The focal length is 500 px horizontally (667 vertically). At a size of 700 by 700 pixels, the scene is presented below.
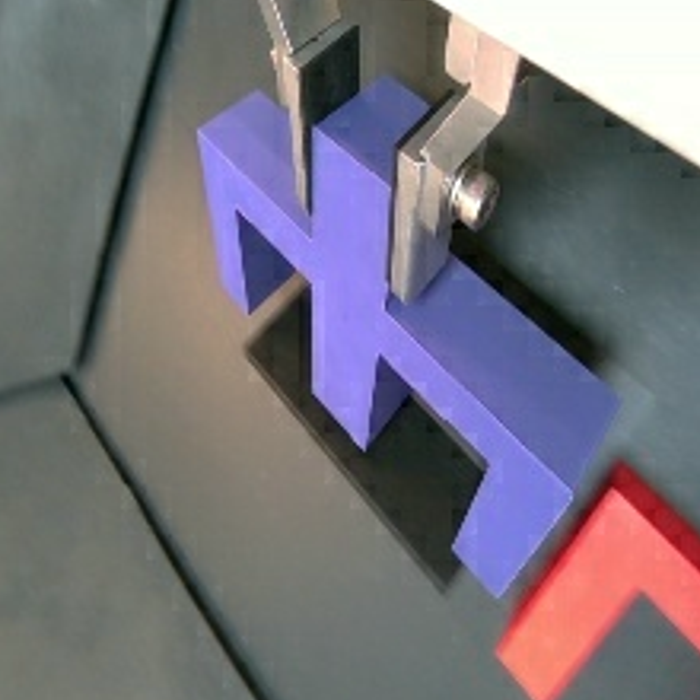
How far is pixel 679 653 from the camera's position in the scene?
0.188m

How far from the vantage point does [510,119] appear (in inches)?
7.87

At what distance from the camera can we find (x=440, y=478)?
0.211m

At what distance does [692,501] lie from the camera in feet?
0.595

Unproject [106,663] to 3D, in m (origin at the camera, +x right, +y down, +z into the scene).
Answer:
(-0.148, 0.143, 0.302)

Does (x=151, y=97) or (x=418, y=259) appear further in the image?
(x=151, y=97)

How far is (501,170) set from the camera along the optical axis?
0.204 metres

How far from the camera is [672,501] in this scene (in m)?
0.184

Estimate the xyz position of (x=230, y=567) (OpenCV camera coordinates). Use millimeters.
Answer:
(-73, 100, 306)

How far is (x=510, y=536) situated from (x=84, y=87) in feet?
0.969

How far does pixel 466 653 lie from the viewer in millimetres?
231

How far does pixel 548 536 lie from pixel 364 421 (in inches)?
3.42

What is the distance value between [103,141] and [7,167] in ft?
0.198

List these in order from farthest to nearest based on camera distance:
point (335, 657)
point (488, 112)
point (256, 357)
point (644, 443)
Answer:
point (335, 657) > point (256, 357) > point (644, 443) > point (488, 112)

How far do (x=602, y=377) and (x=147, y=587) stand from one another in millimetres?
281

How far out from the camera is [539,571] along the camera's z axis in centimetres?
21.0

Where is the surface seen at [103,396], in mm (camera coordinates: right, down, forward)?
(-180, 25, 358)

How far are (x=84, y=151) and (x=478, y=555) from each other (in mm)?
286

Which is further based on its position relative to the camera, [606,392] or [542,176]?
[542,176]

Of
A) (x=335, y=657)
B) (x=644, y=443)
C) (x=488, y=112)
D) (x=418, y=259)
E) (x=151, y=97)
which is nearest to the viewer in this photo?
(x=488, y=112)

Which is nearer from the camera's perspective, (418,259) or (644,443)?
(418,259)

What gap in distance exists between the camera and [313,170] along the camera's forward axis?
14.5 centimetres
